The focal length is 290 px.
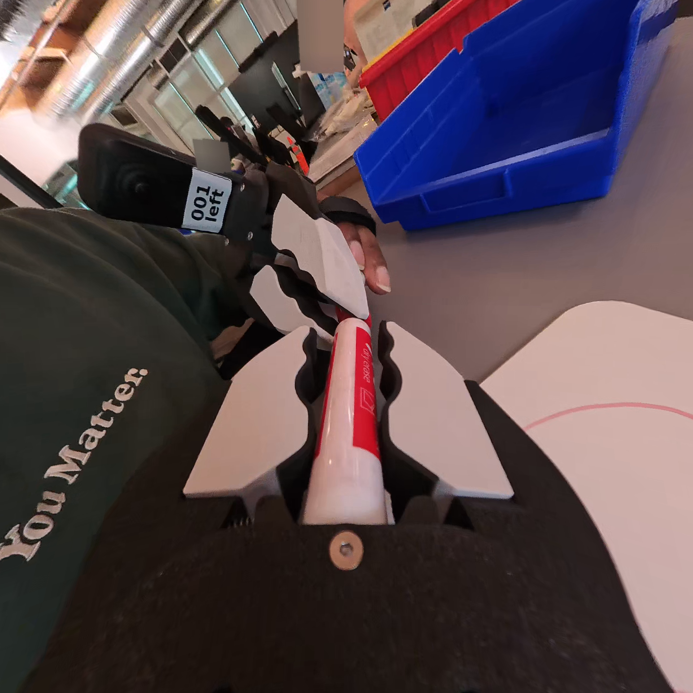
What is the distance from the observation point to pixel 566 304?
18.2cm

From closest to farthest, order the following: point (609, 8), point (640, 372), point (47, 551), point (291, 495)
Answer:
point (291, 495), point (640, 372), point (47, 551), point (609, 8)

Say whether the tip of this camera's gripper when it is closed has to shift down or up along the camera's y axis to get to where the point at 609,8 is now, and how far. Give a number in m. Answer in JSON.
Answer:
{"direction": "up", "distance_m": 0.351}

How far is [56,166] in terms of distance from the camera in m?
3.870

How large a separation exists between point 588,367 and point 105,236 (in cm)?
42.3

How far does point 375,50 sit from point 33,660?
146.4 cm

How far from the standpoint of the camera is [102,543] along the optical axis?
54 millimetres

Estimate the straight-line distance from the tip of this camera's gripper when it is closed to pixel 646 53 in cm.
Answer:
27.8

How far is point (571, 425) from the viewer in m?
0.140

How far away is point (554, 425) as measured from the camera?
5.65 inches

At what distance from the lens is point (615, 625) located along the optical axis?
0.044 m

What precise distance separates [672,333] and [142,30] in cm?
618.8

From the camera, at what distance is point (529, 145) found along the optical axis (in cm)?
32.6

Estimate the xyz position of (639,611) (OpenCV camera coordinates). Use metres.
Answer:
(0.097, 0.088, 0.097)

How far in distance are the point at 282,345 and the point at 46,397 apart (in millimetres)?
203

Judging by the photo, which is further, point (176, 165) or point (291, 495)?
point (176, 165)

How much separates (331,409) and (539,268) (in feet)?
0.686

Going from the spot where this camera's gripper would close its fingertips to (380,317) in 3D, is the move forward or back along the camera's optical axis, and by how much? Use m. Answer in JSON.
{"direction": "forward", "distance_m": 0.132}

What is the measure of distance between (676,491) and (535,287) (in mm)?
134

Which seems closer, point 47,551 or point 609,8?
point 47,551

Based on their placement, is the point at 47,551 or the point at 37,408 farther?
the point at 37,408

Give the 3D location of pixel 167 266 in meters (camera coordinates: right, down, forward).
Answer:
(-0.215, -0.096, 0.349)

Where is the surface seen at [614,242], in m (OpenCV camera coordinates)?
(0.177, -0.069, 0.192)

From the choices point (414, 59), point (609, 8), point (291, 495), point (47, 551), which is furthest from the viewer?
point (414, 59)

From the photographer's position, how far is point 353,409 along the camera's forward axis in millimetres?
79

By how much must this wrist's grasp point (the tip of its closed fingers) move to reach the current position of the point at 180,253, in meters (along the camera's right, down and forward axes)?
(-0.206, -0.107, 0.217)

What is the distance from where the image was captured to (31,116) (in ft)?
12.326
